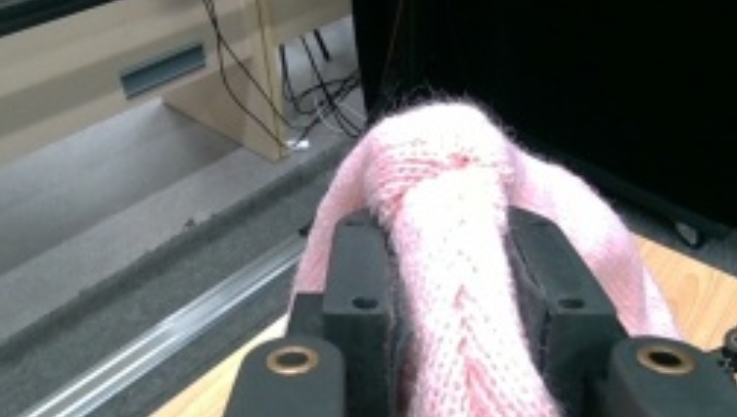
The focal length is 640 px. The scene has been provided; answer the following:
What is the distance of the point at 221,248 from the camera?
4.956 ft

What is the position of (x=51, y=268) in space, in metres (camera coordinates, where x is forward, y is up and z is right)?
(1.471, -0.139, -0.732)

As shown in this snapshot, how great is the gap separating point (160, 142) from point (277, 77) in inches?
17.43

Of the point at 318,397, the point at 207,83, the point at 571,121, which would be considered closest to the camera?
the point at 318,397

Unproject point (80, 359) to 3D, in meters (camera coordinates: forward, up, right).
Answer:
(1.262, -0.301, -0.572)

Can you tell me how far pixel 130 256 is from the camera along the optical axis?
1.492 metres

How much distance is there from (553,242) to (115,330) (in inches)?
53.80

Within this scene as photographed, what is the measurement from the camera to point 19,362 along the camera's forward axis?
1263 mm

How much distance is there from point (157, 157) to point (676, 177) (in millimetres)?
1351

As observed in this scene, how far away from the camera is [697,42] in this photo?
1201mm

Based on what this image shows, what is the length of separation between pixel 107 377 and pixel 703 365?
1.312m

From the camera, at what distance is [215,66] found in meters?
1.536

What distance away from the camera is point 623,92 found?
137.4 centimetres

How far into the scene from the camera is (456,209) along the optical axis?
0.307 feet

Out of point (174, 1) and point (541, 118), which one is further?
point (541, 118)

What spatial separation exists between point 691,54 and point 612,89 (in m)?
0.194

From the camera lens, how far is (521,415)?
0.075 m

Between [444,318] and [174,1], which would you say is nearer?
[444,318]

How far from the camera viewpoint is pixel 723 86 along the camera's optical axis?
1206 mm

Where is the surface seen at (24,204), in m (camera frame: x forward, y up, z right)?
(1.668, 0.011, -0.897)

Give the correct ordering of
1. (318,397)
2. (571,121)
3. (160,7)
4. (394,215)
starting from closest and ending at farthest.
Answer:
1. (318,397)
2. (394,215)
3. (160,7)
4. (571,121)

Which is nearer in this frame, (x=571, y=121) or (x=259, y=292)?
(x=259, y=292)

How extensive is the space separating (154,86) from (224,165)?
1.267ft
